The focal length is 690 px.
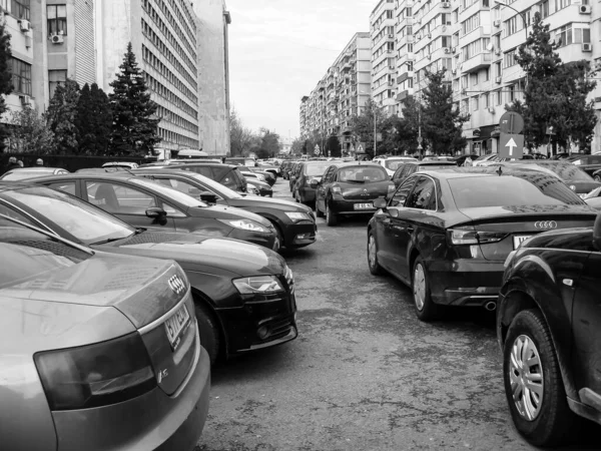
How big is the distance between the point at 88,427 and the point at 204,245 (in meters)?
3.32

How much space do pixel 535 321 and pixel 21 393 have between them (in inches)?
104

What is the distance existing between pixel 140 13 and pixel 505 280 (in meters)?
73.4

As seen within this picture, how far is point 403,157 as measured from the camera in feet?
100

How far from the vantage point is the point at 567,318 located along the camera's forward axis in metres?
3.38

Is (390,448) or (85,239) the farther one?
(85,239)

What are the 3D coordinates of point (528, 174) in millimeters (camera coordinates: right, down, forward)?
(2457, -545, 7457)

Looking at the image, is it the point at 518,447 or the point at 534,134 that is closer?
the point at 518,447

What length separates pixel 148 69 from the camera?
250 ft

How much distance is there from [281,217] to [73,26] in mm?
41966

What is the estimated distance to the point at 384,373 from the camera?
17.3 feet

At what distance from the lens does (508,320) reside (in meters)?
4.20

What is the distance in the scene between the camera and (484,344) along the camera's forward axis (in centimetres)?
606

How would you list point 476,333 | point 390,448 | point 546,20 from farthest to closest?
point 546,20
point 476,333
point 390,448

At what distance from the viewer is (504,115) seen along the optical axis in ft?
68.5

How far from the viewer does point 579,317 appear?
327 centimetres

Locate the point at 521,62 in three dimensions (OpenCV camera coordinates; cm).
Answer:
(1305, -962, 4088)

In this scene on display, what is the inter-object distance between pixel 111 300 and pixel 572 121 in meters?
39.9

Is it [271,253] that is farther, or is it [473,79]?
[473,79]

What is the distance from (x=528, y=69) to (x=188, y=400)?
4172 centimetres

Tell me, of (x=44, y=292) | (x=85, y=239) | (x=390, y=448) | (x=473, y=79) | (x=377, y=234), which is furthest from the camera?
(x=473, y=79)

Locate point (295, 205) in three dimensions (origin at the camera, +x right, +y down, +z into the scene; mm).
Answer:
(-77, -334, 11820)

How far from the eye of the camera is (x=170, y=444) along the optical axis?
2.67m
